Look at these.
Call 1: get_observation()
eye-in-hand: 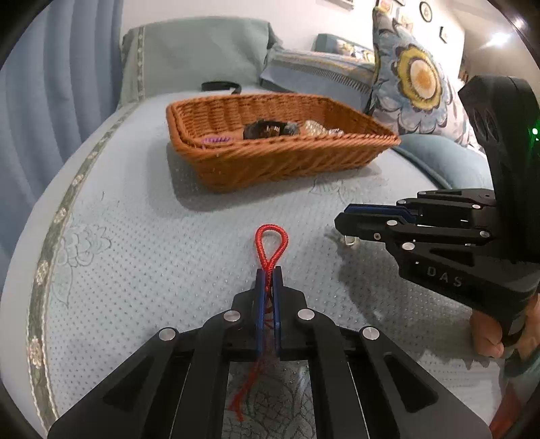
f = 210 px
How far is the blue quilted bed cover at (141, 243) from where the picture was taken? 0.148 m.
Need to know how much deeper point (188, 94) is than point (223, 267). 0.553 m.
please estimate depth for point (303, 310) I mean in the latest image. 0.078 m.
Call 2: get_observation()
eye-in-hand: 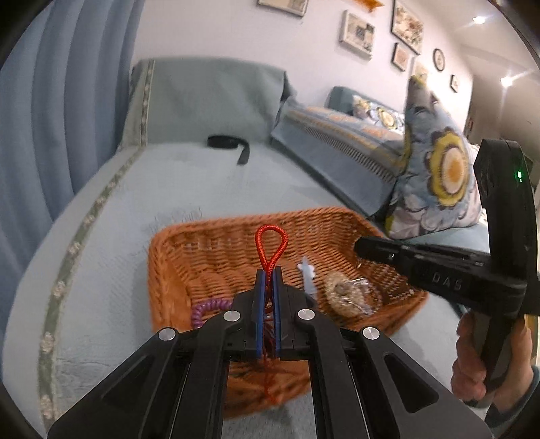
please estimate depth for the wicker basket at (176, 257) 0.211 m.
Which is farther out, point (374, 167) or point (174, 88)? Point (174, 88).
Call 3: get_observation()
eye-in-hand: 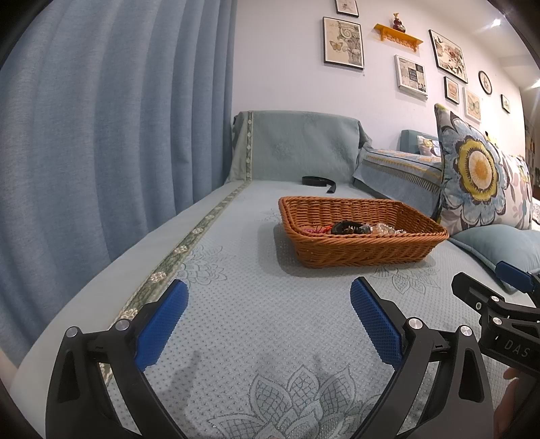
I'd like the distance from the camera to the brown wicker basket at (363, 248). 0.263 m.
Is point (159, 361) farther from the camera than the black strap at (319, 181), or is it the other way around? The black strap at (319, 181).
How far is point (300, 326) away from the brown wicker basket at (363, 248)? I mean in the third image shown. 0.141 m.
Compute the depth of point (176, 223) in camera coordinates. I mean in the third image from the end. 0.167 m.
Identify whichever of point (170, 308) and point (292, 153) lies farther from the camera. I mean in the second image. Point (292, 153).
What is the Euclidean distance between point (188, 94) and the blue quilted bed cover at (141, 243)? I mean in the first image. 0.811 m.
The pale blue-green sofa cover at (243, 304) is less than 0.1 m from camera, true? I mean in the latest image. No.
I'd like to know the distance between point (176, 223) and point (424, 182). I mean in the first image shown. 0.425 m.
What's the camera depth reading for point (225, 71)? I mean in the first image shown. 0.839 m.
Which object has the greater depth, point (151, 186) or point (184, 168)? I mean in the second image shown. Point (184, 168).
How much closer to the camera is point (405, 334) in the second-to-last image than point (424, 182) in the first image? 0.114 m.
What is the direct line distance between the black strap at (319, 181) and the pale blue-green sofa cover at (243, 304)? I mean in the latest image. 0.961 m.
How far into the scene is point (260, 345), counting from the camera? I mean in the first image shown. 0.065 m.
